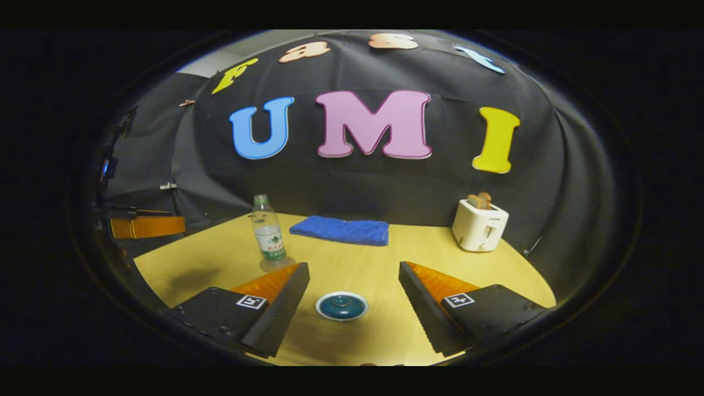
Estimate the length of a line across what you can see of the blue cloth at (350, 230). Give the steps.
Actual size ~ 34.1 cm
Opposite edges: (292, 226), (387, 234)
Apparent size = sqrt((387 - 292)**2 + (234 - 226)**2) = 95 px
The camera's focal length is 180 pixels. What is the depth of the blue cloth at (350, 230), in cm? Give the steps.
Distance from the camera = focal length * actual size / apparent size = 180 * 34.1 / 95 = 64.6 cm
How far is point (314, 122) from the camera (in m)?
0.532
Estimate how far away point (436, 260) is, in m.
0.450
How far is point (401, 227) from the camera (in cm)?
68.6
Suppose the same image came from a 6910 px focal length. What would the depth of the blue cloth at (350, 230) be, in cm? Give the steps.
Distance from the camera = focal length * actual size / apparent size = 6910 * 34.1 / 95 = 2480.3 cm
